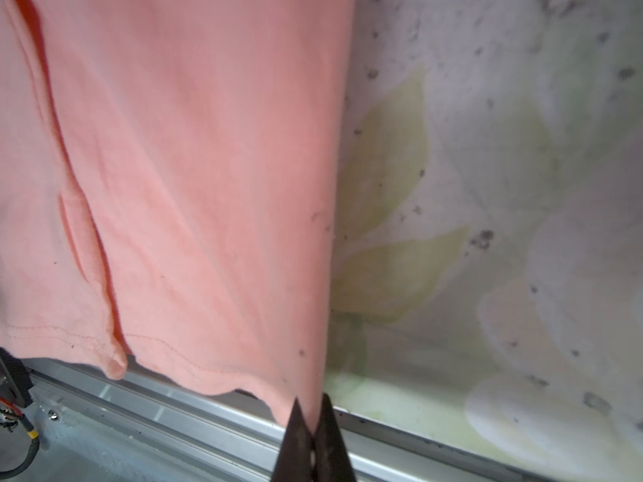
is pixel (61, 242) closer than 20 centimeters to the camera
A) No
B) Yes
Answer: B
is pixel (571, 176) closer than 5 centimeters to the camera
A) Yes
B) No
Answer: B
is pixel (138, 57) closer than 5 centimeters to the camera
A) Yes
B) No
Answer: B
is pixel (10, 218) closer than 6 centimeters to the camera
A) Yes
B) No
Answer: B
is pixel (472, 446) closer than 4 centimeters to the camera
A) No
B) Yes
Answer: A
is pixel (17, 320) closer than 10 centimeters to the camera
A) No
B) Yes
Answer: A
